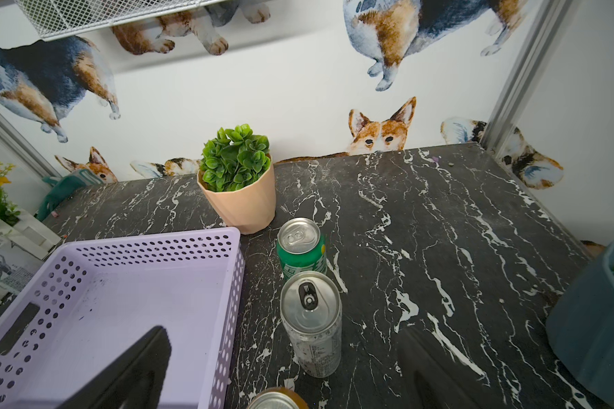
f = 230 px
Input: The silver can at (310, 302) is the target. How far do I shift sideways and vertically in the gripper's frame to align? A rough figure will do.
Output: Right: 22 millimeters; down: 75 millimeters.
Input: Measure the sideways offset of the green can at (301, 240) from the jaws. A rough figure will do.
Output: Right: 20 millimeters.
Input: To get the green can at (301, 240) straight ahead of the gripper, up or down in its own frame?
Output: Down.
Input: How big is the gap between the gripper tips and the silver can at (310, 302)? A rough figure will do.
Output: 116 millimeters.
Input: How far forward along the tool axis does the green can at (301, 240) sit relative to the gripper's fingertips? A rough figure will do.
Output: 178 millimeters.
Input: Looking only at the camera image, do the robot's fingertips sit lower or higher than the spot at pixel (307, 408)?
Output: Higher.
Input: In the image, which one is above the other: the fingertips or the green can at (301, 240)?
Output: The green can at (301, 240).
